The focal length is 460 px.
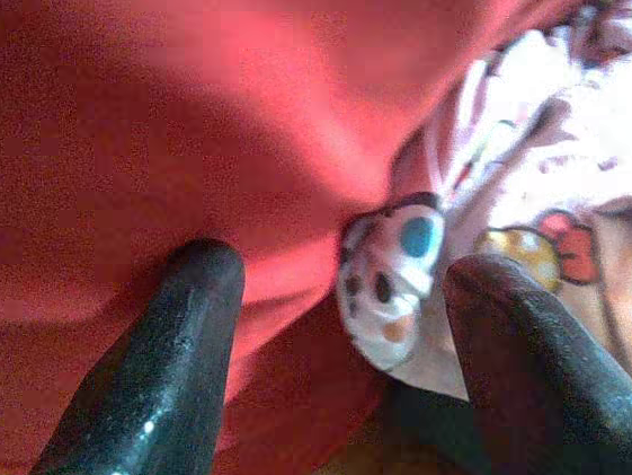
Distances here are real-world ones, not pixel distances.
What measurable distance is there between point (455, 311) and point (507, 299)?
24mm

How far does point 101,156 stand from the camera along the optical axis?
0.074m

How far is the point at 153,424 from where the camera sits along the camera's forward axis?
55 mm

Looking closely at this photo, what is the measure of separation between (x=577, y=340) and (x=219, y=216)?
0.070m

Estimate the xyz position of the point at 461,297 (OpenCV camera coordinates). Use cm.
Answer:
(3.1, 1.3, 9.7)

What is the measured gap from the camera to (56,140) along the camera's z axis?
0.070m

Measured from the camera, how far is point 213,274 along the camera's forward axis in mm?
78

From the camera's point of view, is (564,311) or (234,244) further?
(234,244)

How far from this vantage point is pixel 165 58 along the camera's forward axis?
0.065 meters

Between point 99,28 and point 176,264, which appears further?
point 176,264

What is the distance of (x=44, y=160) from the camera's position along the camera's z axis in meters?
0.072

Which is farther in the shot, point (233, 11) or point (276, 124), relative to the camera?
point (276, 124)

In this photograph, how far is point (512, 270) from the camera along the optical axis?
88 mm

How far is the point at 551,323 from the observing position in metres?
0.069

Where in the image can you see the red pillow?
(154, 123)

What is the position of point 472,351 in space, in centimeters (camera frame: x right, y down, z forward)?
(3.1, 2.3, 8.9)
